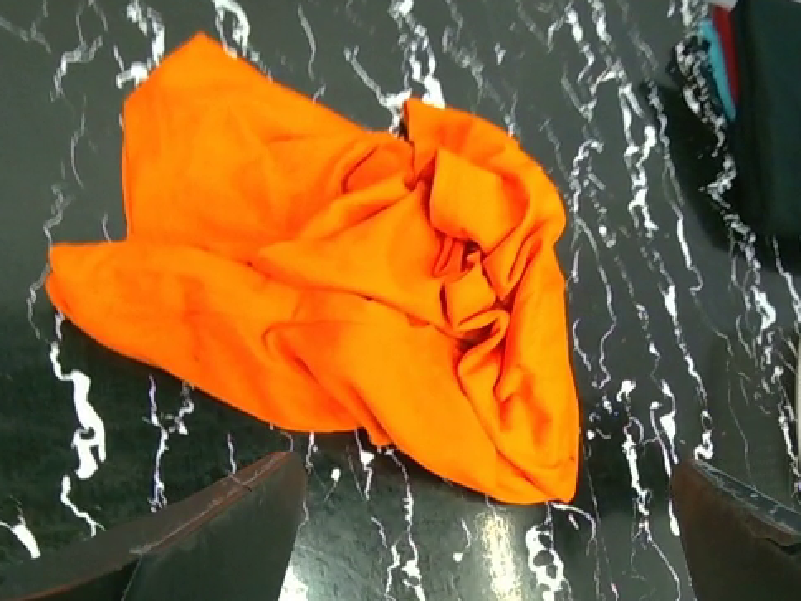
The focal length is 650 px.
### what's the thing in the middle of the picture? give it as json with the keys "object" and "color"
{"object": "crumpled cloth", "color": "orange"}

### What's the range from the camera to the orange shirt at (487, 485), in centimetres? Roughly is fine. Reply in plain English.
Roughly 39 centimetres.

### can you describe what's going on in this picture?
a crumpled piece of bright orange fabric is lying on a shiny black surface with white marble-like veins. two dark gripper fingers poke in at the bottom, and some dark, teal and red material, probably folded cloth, sits at the top right.

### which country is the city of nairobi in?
kenya

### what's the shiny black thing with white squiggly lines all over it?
a marble-patterned surface

